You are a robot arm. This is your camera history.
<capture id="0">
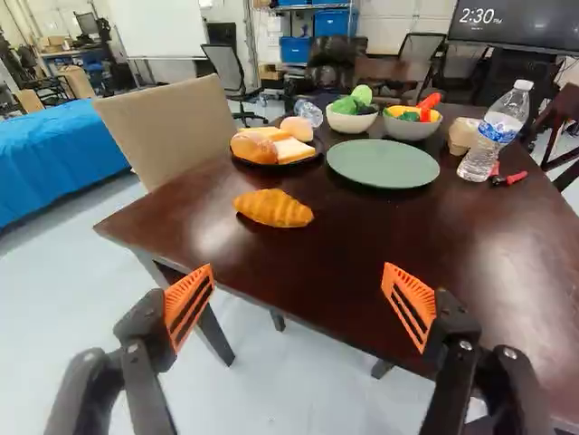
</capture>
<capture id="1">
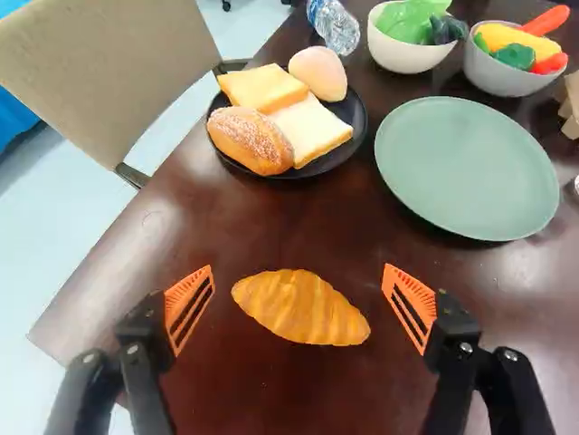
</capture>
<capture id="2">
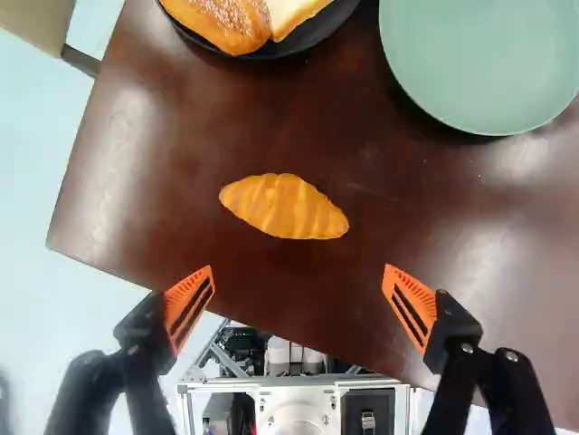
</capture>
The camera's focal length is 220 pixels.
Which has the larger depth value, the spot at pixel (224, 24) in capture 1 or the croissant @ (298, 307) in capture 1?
the spot at pixel (224, 24) in capture 1
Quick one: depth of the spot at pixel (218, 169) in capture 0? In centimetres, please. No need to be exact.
approx. 52 centimetres
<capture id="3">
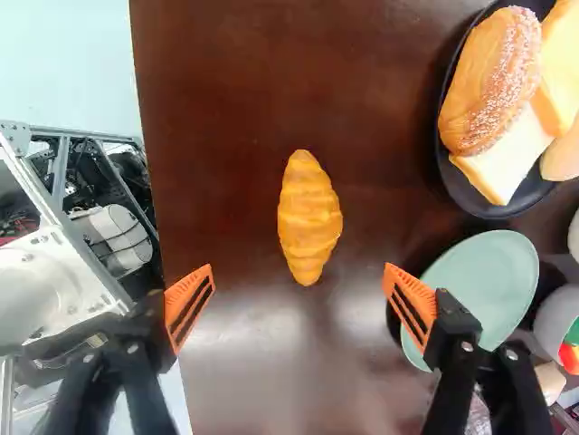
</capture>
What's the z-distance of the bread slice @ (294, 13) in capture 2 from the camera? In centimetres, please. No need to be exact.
approx. 23 centimetres
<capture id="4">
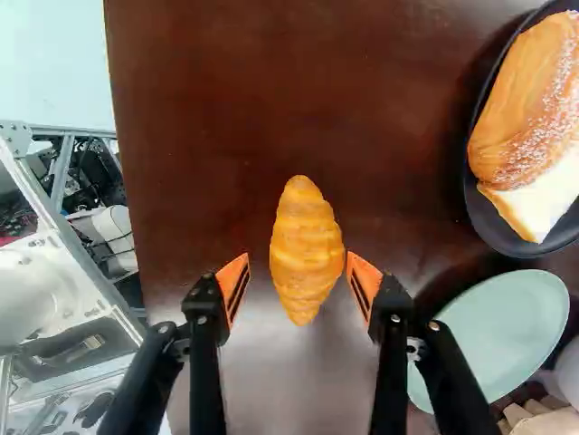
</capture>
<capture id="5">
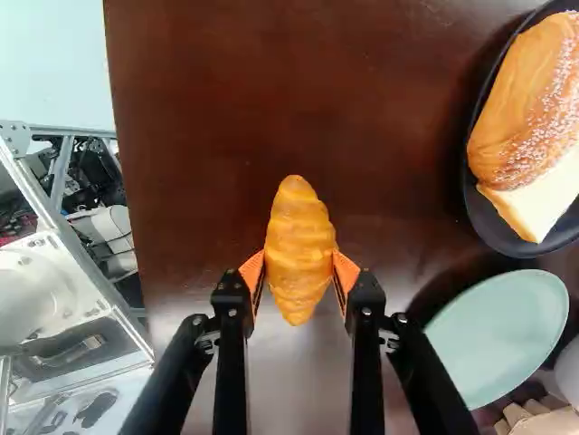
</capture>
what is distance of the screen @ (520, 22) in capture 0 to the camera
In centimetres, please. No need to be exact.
approx. 201 centimetres
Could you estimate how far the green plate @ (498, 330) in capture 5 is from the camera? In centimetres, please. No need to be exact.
approx. 30 centimetres
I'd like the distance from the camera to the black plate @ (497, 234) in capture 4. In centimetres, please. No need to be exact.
approx. 24 centimetres
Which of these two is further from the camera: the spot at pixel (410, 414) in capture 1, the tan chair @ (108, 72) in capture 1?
the tan chair @ (108, 72) in capture 1
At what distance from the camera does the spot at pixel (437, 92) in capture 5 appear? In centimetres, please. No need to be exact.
approx. 19 centimetres
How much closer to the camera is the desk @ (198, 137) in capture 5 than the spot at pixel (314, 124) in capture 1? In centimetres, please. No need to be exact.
16 centimetres
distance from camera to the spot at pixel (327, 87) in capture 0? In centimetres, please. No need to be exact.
approx. 247 centimetres
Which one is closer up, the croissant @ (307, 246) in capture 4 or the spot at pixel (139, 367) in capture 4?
the spot at pixel (139, 367) in capture 4
